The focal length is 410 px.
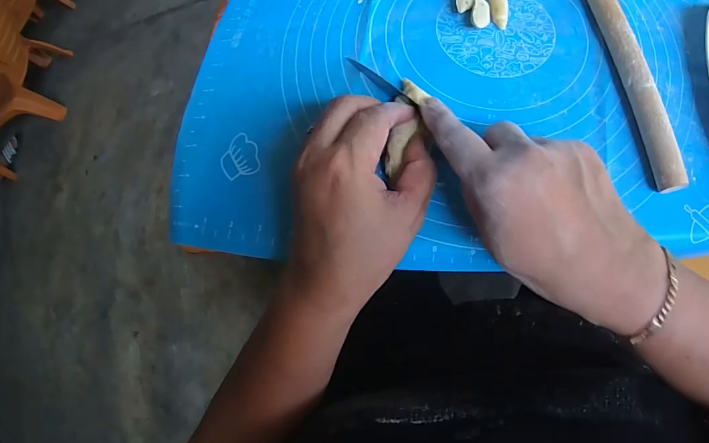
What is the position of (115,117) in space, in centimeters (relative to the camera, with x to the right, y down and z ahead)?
(-102.1, -42.5, 147.0)

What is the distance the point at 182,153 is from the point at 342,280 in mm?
193

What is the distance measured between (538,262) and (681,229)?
5.75 inches

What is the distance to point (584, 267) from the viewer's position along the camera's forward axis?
0.580 ft

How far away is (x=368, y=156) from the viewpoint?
219mm

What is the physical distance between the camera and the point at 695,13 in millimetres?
246

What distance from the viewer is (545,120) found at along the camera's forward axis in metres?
0.263

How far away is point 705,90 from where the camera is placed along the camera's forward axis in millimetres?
235

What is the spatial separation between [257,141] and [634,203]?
0.283 meters

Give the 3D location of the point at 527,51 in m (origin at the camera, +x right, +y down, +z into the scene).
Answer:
(0.126, -0.133, 0.277)

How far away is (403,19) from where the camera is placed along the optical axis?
30.4cm

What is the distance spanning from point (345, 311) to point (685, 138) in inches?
11.11

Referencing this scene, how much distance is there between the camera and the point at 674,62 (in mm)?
246

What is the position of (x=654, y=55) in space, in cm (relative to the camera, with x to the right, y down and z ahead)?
(23.6, -14.4, 25.2)

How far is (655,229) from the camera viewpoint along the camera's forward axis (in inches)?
9.09

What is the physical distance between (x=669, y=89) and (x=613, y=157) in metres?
0.090

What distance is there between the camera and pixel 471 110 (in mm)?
278
